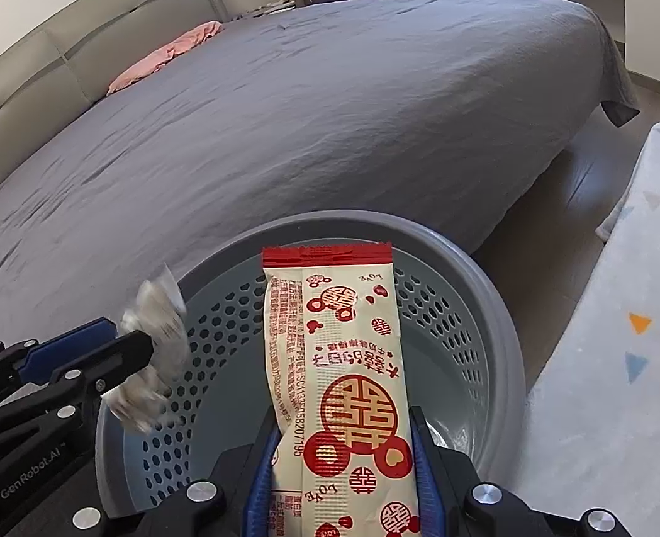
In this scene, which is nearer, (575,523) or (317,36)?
(575,523)

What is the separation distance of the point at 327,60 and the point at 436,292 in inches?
18.20

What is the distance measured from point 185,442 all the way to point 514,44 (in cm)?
67.2

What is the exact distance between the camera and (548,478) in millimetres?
133

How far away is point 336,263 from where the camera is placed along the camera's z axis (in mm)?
138

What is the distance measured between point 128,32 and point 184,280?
209.1cm

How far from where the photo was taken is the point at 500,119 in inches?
19.06

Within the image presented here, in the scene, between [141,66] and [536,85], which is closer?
[536,85]

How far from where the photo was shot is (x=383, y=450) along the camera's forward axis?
0.297 feet

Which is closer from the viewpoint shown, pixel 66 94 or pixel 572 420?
pixel 572 420

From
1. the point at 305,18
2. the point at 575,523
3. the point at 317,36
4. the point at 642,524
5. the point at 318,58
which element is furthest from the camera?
the point at 305,18

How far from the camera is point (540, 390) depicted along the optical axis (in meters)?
0.164

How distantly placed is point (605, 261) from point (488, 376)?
4.86 inches

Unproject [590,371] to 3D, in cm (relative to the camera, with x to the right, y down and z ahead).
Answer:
(13.3, 4.7, 16.0)

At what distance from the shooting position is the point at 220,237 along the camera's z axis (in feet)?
1.081

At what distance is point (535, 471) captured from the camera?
0.138m

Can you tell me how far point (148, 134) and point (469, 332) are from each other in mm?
605

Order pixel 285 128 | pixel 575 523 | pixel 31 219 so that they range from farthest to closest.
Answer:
pixel 31 219 > pixel 285 128 > pixel 575 523

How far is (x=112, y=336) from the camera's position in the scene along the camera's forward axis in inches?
7.02

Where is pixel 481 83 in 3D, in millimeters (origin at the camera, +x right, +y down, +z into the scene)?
(193, -253, 444)

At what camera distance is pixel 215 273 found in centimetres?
29.3

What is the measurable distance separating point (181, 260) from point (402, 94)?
29.7 cm

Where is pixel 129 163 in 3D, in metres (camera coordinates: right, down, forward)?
(-0.293, -0.165, 0.506)
